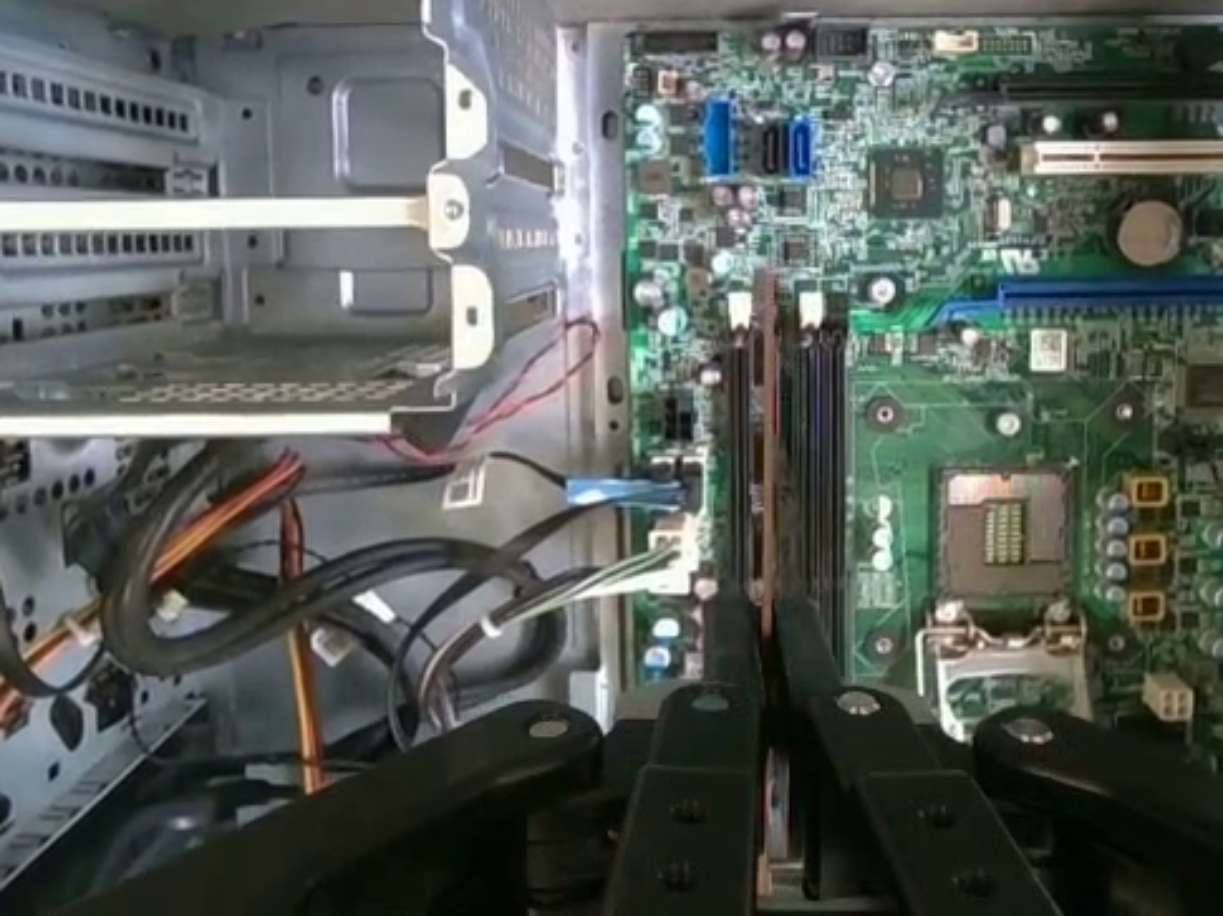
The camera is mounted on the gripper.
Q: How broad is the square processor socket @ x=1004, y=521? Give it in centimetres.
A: 4.0
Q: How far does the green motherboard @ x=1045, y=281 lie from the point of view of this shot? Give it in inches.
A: 12.2
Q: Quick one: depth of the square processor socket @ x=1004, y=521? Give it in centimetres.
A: 31.7
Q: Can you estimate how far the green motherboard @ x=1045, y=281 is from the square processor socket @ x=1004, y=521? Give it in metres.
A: 0.077
